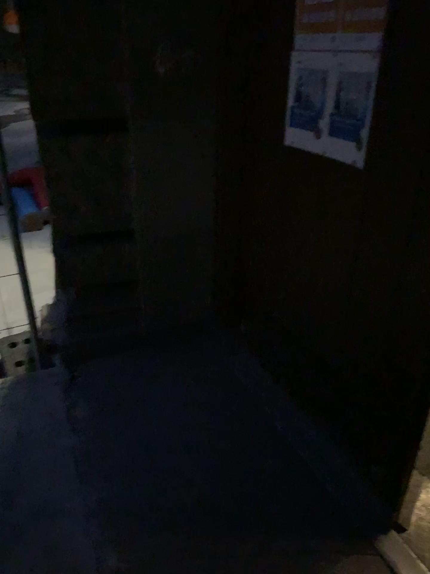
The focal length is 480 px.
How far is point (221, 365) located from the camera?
7.83ft

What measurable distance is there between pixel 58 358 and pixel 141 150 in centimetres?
113

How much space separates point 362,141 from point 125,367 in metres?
1.57

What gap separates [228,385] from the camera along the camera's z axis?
2.24m

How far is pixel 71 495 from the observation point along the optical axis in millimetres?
1700

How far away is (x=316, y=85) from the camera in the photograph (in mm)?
1557

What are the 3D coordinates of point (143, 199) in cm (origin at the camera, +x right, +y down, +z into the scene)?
(-33, -37, 219)

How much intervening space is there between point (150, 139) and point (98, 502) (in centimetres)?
145

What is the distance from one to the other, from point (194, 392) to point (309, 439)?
1.86 feet

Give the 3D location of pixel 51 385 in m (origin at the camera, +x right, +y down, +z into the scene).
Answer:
(-0.77, 0.50, 2.26)

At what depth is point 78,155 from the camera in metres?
2.07

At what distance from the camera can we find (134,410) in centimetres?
209

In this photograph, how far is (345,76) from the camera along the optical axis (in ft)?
4.63

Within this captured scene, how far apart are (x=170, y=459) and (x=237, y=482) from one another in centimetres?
28

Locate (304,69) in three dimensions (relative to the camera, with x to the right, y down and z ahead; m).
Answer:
(0.31, -0.71, 1.60)

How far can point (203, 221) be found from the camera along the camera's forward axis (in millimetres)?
2318

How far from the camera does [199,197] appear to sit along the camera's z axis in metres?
2.25

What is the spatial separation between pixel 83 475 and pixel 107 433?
22 cm
